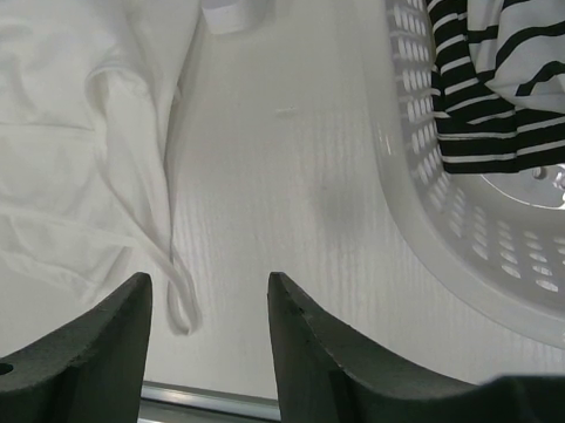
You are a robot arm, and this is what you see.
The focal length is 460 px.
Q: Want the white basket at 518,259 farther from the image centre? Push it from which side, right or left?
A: left
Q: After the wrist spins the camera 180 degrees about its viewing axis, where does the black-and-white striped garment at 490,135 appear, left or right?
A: left
